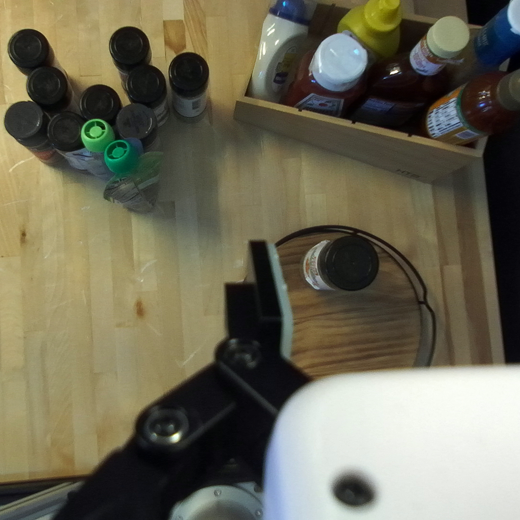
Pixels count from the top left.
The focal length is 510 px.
Quick check: is the small black-capped jar at (30, 51) less than 0.03 m wide? Format: JSON
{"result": false}
quick one: does the wooden box at (399, 152) move right or left to get to the small black-capped jar at (30, 51)? Format: JSON
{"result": "left"}
I need the small black-capped jar at (30, 51) at the round wooden tray at (357, 332). Do I move it left or right in the picture? Format: JSON
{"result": "right"}
From the camera's view, does the wooden box at (399, 152) sit to the right or to the left of the dark-lidded jar at (24, 120)? Format: JSON
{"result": "right"}
the move from the white label at (325, 105) to the round wooden tray at (357, 332) in camera left/right, up/down, forward/back? Report lengths in m. Positive means right and up and forward. Format: JSON
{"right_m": 0.049, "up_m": -0.265, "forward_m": 0.043}
is the round wooden tray at (357, 332) down or up from the dark-lidded jar at (24, 120) in the frame
Format: JSON
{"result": "down"}
On the screen, which way vertically is the small black-capped jar at (30, 51) from the round wooden tray at (357, 332)? Up or down? Format: JSON
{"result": "up"}
Is the dark-lidded jar at (24, 120) too wide relative to a 0.02 m gripper opening? Format: JSON
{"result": true}
